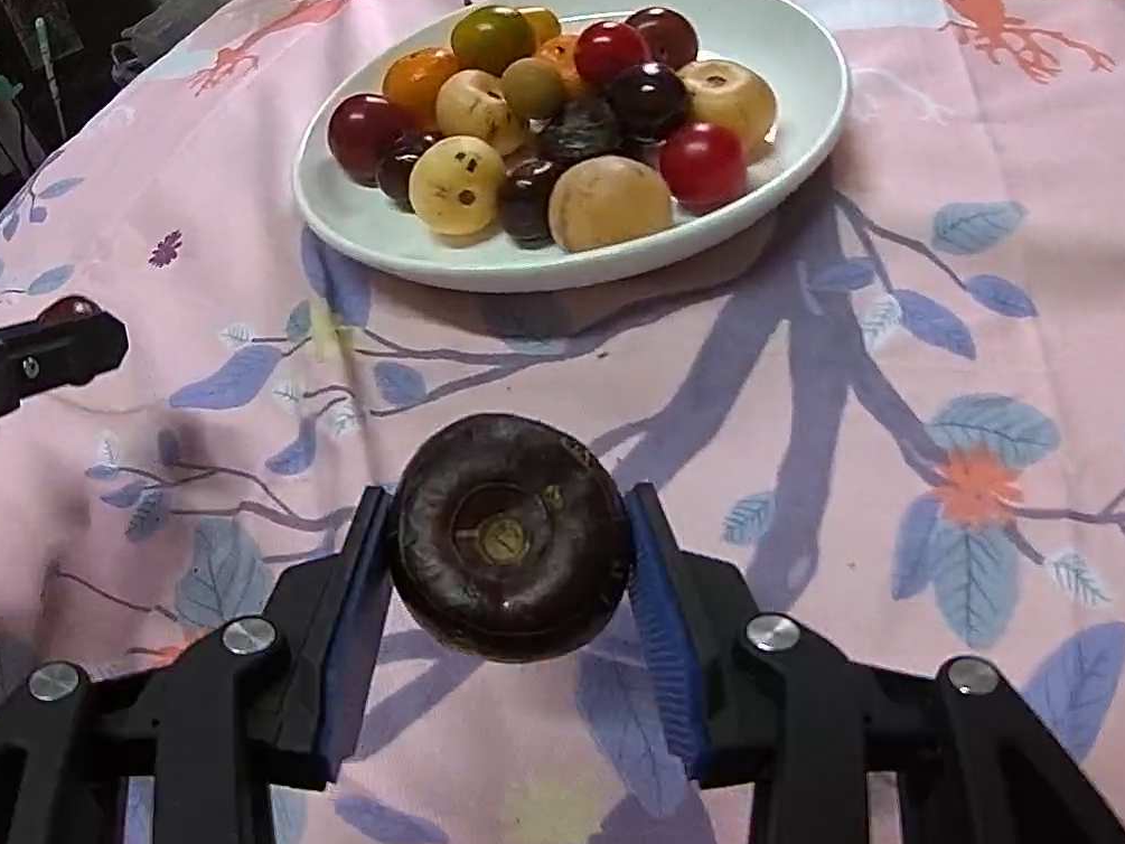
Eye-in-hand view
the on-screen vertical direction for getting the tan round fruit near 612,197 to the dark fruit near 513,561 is down
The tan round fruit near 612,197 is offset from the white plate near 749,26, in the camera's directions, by 8.9 cm to the left, 11.3 cm down and 9.5 cm back.
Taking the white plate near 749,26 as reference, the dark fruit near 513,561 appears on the left side in the photo.
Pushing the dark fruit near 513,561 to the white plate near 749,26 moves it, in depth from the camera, farther
